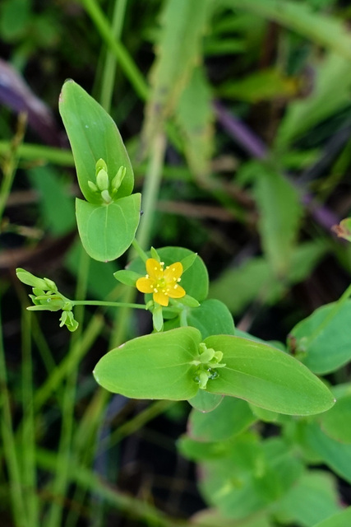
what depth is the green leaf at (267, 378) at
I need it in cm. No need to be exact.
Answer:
12
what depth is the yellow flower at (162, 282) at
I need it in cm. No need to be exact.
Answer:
12
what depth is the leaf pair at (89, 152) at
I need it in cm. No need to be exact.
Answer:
12
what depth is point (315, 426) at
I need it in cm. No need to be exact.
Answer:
15
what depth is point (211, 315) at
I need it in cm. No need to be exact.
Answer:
12
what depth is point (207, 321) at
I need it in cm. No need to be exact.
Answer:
12
